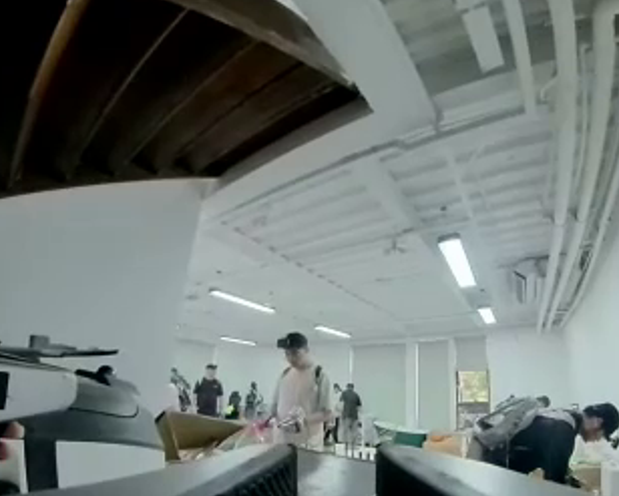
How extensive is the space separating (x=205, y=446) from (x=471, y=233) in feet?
9.820

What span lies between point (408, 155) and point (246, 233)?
1889 mm

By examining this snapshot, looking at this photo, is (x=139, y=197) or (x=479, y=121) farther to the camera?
(x=139, y=197)

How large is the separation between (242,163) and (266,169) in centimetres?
26.6

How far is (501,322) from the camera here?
4359 mm

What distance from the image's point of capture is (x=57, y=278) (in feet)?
4.619

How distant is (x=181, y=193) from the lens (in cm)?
214.5

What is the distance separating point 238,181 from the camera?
7.001 ft

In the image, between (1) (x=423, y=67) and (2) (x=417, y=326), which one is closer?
(1) (x=423, y=67)

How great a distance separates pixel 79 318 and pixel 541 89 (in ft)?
9.417

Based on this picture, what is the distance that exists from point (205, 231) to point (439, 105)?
251.1 cm

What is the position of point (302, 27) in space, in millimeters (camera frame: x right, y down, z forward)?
(-37, -892, 1113)

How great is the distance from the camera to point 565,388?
11.163 ft

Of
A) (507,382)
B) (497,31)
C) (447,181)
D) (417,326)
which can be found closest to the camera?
(497,31)

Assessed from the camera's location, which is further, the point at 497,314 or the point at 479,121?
the point at 497,314

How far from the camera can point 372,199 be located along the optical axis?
2585mm

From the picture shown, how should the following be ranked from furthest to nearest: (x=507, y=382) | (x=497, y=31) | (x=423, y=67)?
(x=507, y=382)
(x=423, y=67)
(x=497, y=31)

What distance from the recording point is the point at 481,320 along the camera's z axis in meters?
4.472

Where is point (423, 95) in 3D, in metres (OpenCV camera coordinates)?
(0.543, -0.764, 1.386)

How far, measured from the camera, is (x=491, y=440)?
1.476m

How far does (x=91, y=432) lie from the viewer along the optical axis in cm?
32.0

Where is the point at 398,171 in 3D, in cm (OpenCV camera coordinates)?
(66.9, -58.9, 224.5)

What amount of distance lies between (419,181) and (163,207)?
6.222 ft
